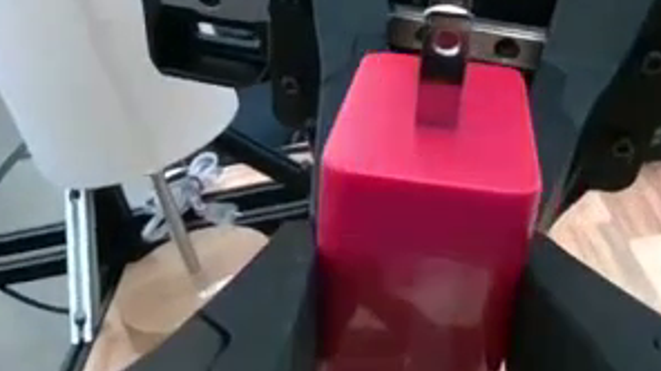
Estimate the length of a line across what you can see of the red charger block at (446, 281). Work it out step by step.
Physical size ≈ 2.4 cm
Edges: (321, 267), (514, 289)
Size in the image = sqrt((514 - 321)^2 + (289 - 267)^2) = 194 px
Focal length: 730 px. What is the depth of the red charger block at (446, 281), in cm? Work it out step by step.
Distance = focal length * physical size / size in the image = 730 * 2.4 / 194 = 9.0 cm
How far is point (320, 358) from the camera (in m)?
0.097
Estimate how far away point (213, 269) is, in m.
0.624
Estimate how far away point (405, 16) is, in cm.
18.5
